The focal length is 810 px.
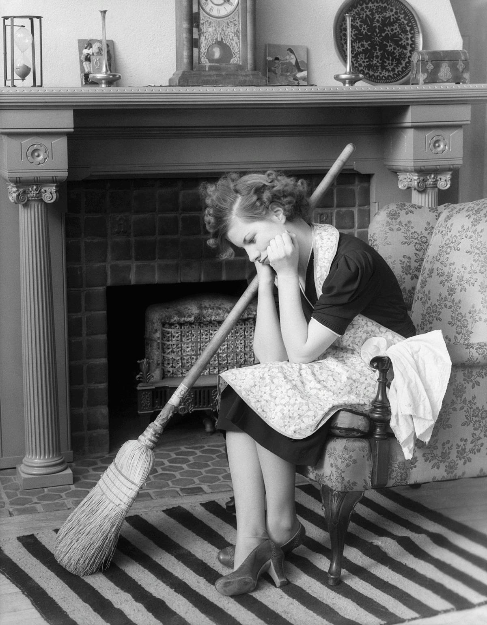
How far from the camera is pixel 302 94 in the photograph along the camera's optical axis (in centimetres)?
259

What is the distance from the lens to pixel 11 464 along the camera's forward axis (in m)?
2.81

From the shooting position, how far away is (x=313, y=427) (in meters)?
1.88

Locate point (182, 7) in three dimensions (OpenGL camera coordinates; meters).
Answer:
(-0.19, 0.97, -2.57)

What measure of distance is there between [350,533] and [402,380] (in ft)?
2.03

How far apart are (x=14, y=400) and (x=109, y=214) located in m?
0.72

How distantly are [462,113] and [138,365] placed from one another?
1.62 metres

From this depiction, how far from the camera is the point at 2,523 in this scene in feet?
7.80

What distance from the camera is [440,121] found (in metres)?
2.76

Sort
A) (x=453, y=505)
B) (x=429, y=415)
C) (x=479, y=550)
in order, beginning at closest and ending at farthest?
(x=479, y=550), (x=429, y=415), (x=453, y=505)

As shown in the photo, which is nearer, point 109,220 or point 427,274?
point 427,274

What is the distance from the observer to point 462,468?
206cm

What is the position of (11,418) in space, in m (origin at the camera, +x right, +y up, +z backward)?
(-0.79, -0.36, -2.76)

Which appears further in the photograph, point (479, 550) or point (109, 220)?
point (109, 220)

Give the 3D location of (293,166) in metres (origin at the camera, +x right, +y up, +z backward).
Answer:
(0.18, 0.52, -2.89)

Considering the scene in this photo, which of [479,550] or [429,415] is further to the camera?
[429,415]

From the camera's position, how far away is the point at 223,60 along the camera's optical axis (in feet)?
8.63

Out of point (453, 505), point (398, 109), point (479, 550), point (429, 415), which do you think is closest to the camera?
point (479, 550)

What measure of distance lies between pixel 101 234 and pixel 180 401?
0.86 meters

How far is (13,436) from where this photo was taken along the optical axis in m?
2.78

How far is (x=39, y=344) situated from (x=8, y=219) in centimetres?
42

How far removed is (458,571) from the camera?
1.55 meters

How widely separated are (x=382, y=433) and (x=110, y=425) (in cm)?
151
